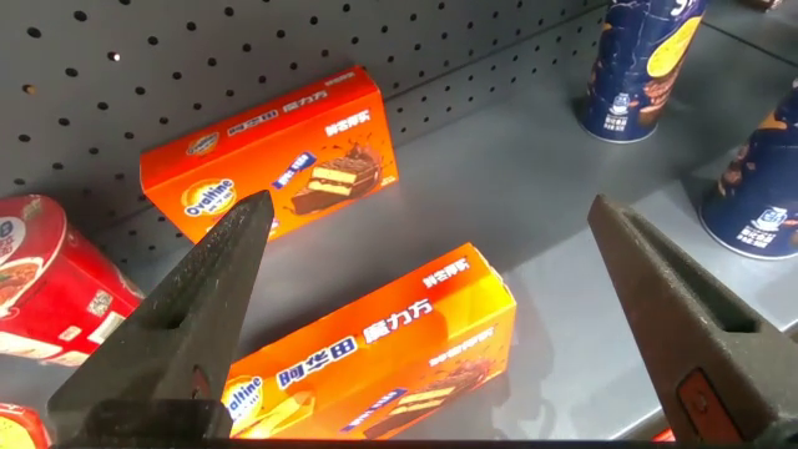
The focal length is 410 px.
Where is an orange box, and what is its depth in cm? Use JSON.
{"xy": [306, 149], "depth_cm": 30.2}
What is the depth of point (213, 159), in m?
0.28
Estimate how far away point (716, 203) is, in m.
0.29
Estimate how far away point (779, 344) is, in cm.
7.2
